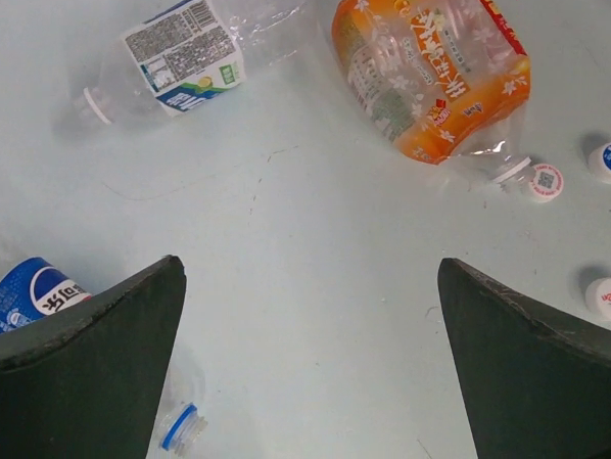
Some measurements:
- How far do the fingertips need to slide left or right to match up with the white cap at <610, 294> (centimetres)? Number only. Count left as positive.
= -21.6
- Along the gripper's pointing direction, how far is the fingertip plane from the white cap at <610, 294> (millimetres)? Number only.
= 73
